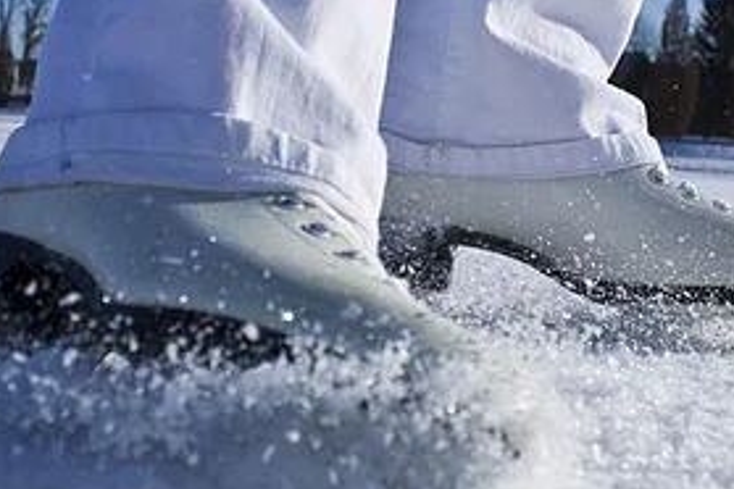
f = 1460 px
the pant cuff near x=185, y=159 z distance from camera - 69.9 centimetres
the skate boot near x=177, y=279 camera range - 65.2 centimetres
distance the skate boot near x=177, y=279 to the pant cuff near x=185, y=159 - 7.2 centimetres
